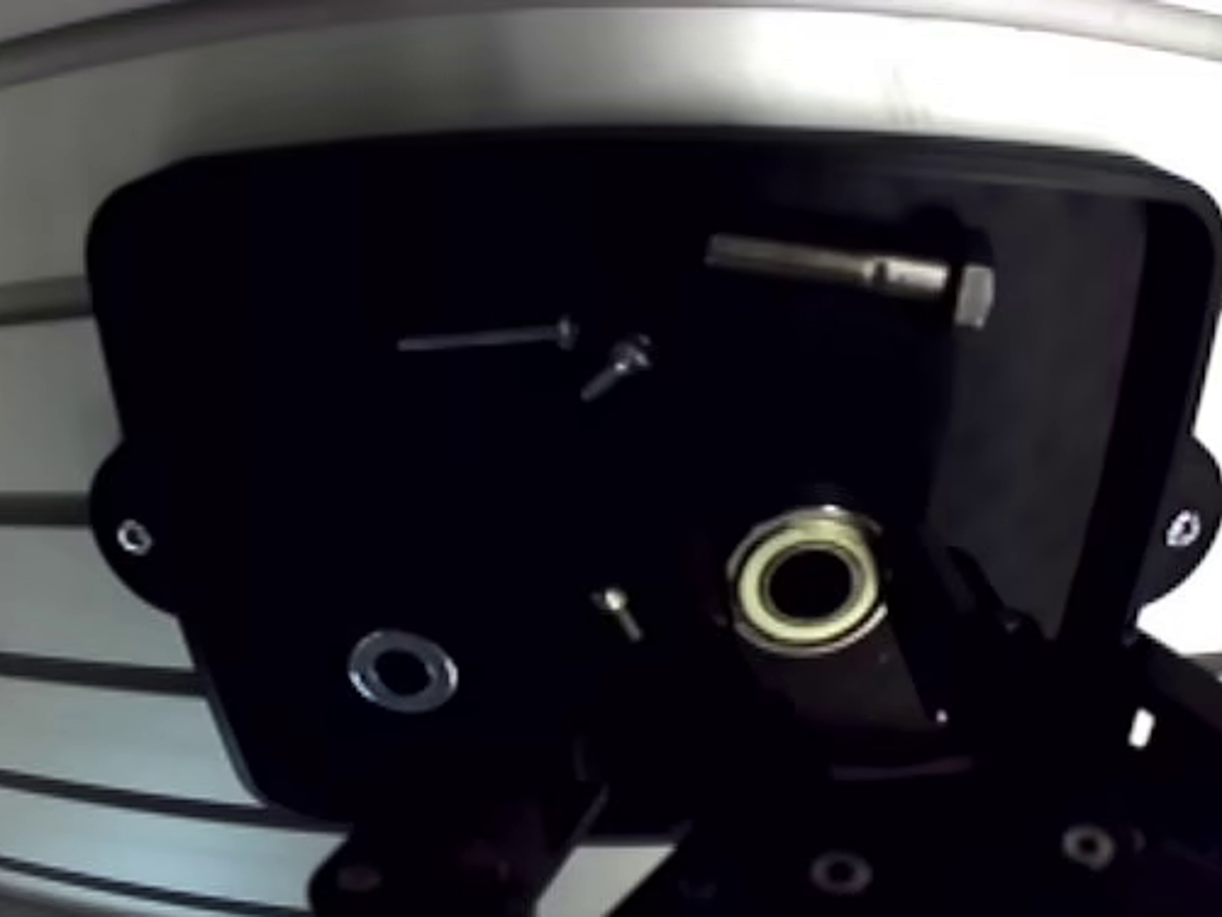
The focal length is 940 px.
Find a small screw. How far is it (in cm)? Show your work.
Location: (613, 367)
Endpoints: (583, 385), (650, 345)
Span in pixels = √((650 − 583)² + (385 − 345)²) = 78 px
Physical span ≈ 1.4 cm
Depth = focal length × physical span / span in pixels = 940 × 1.4 / 78 = 16.9 cm
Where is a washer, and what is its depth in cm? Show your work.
Location: (401, 669)
Endpoints: (348, 659), (457, 686)
Span in pixels = √((457 − 348)² + (686 − 659)²) = 112 px
Physical span ≈ 2.5 cm
Depth = focal length × physical span / span in pixels = 940 × 2.5 / 112 = 21.0 cm
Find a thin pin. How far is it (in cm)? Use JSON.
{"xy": [486, 342], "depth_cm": 15.8}
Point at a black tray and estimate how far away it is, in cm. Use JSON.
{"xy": [201, 267], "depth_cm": 15.4}
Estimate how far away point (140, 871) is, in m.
0.251
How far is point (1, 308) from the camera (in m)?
0.166
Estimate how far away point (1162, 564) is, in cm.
17.9
